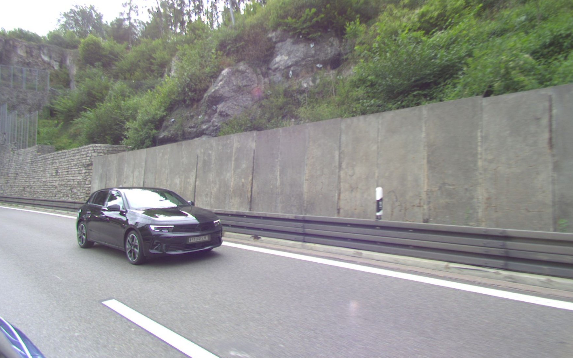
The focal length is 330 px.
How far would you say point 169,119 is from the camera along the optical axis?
17423 millimetres

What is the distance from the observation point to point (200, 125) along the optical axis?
54.0 feet

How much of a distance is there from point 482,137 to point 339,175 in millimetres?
3005

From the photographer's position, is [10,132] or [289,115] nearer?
[289,115]

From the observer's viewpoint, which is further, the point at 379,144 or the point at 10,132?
the point at 10,132

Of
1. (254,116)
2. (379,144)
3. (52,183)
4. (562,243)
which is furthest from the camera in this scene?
(52,183)

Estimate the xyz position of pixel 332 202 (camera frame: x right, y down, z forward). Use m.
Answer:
(1.12, 0.55, 7.96)

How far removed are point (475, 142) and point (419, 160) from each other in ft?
3.40

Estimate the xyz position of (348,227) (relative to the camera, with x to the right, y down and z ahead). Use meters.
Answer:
(1.33, 1.01, 7.06)

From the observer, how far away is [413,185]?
672cm

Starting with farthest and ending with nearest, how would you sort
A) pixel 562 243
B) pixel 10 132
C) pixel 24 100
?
1. pixel 24 100
2. pixel 10 132
3. pixel 562 243

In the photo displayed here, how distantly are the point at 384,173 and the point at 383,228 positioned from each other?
123 centimetres

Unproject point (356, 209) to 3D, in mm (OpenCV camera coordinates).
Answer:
(1601, 676, 7487)

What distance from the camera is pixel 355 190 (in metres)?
7.55

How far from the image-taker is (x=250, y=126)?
13158 millimetres

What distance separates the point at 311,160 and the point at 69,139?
133 feet

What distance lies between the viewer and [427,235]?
5.86 m

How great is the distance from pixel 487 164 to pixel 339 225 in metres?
3.01

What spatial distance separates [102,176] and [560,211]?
18584mm

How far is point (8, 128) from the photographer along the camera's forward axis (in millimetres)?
34516

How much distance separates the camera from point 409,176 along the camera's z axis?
22.3 ft

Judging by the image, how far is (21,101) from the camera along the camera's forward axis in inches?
1662

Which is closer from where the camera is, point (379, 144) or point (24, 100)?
point (379, 144)
